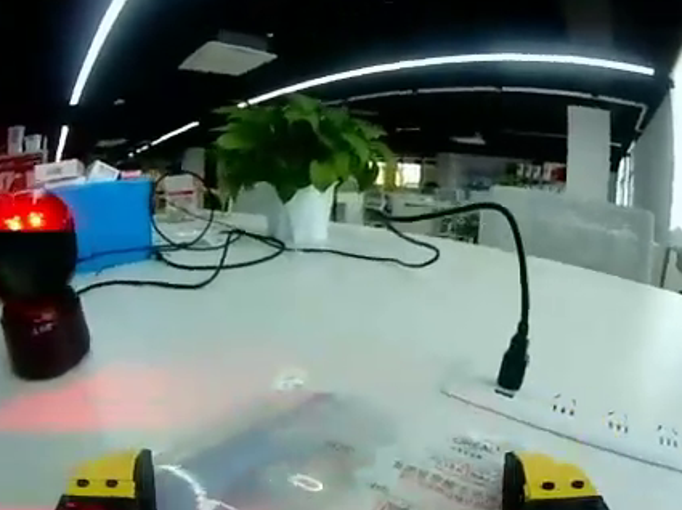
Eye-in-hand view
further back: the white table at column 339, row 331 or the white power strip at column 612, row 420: the white table
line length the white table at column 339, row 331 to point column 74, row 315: 0.224 m
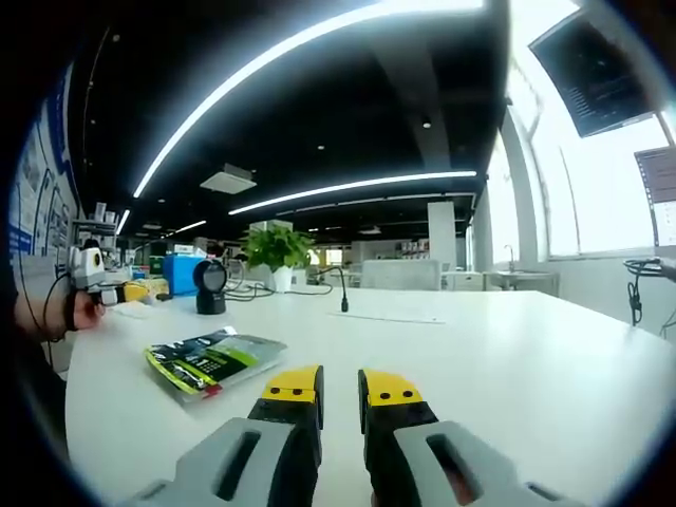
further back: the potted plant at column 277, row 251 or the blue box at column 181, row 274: the potted plant
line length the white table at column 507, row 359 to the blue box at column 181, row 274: 0.941 m
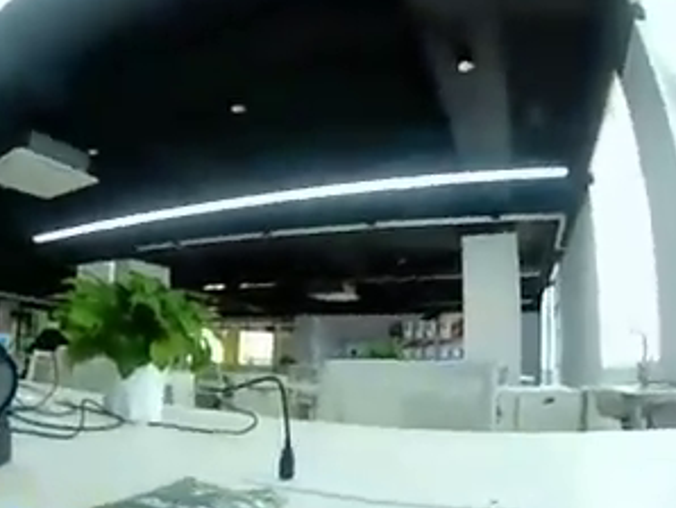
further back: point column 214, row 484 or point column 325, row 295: point column 325, row 295
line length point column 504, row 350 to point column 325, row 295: 2.044 m
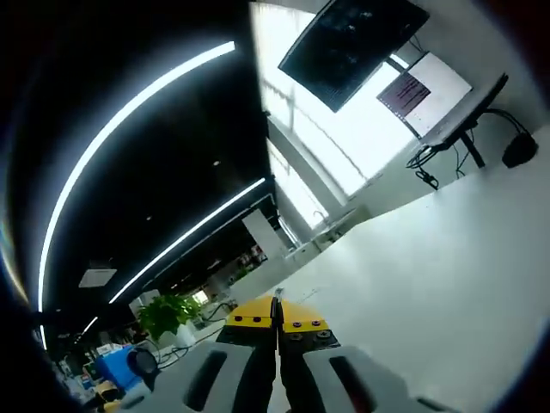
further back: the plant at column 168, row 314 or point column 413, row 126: the plant at column 168, row 314
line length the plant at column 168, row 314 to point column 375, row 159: 1.691 m
